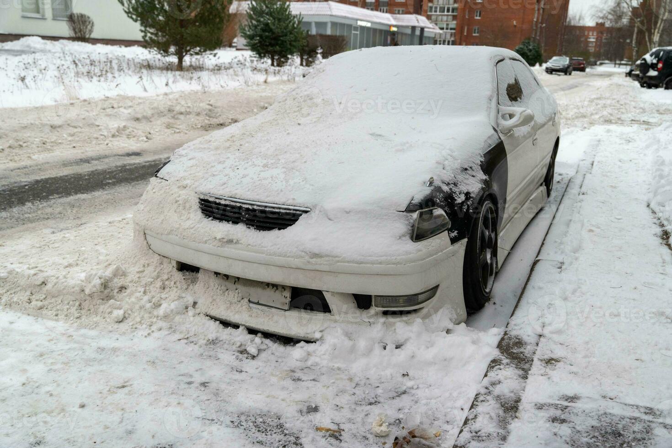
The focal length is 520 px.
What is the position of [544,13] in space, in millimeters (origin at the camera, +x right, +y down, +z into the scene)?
(31159, -31432, 78500)

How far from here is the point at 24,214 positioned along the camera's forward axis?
15.6ft

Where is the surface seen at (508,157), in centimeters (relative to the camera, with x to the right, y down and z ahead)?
(118, -45, 359)

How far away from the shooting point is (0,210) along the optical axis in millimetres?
4816

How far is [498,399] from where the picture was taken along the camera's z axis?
229 cm

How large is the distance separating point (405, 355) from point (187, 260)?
1274mm

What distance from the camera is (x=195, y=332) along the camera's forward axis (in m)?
2.84

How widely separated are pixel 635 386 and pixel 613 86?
82.2ft

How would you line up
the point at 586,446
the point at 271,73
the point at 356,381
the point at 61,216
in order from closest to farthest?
the point at 586,446
the point at 356,381
the point at 61,216
the point at 271,73

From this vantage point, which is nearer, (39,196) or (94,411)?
(94,411)

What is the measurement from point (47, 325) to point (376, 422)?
1.90 m

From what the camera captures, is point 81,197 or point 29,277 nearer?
point 29,277

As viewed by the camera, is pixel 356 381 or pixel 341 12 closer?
pixel 356 381

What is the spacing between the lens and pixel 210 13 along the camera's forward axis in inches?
662

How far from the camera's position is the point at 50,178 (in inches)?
236

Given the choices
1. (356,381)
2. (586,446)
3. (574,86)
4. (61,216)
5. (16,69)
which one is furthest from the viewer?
(574,86)

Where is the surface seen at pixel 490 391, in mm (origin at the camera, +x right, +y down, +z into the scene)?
(690, 747, 2338)

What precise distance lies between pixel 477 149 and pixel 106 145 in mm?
6480

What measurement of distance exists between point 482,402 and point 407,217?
2.95 ft

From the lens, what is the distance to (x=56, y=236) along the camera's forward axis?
4.21 metres

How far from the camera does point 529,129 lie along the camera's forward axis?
415cm

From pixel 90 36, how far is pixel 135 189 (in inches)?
940

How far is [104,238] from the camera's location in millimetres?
4180
